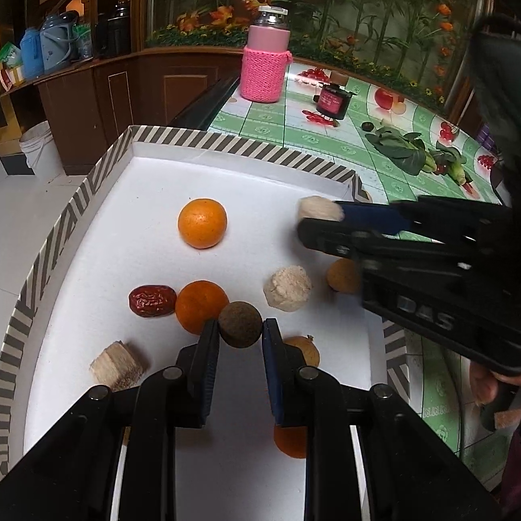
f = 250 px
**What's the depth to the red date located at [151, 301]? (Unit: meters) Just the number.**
0.132

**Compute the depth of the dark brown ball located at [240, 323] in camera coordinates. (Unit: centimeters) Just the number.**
11.7

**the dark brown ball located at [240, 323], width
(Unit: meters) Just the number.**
0.021

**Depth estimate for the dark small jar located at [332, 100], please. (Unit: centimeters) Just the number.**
35.1

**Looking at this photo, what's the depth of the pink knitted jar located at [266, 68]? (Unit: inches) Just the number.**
12.3

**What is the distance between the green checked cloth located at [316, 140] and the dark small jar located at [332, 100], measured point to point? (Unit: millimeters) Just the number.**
136

